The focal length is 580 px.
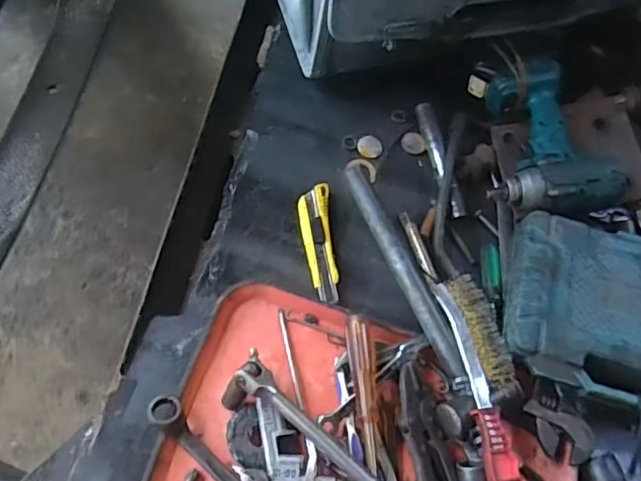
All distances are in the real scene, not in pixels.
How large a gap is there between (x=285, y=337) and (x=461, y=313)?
0.624 feet

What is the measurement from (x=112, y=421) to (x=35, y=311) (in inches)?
33.22

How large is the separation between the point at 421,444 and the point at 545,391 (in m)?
0.16

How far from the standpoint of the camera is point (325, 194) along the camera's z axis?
693 millimetres

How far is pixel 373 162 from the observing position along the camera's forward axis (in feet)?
2.42

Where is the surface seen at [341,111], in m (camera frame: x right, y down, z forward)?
(0.028, -0.170, 0.760)

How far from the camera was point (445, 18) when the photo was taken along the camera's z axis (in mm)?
668

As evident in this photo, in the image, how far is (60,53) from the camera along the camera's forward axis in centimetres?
79.3

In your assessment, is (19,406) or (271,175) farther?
(19,406)

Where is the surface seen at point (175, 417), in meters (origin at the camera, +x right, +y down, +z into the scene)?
(-0.137, 0.168, 0.550)

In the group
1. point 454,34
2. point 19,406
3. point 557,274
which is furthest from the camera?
point 19,406

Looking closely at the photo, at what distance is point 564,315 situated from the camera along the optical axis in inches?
23.62

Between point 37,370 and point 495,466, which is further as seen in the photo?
point 37,370

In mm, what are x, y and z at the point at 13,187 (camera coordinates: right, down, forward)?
(-370, -63, 697)

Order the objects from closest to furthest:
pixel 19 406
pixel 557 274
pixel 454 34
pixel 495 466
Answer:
pixel 495 466 → pixel 557 274 → pixel 454 34 → pixel 19 406

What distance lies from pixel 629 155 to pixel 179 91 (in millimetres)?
1017

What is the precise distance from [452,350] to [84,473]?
0.37 meters

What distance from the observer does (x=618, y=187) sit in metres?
0.64

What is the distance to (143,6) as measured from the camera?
1.53 meters

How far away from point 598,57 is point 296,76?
438 millimetres

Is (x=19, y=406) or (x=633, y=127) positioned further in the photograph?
(x=19, y=406)

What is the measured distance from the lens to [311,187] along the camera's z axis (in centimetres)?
69.9

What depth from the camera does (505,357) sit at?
1.927 ft
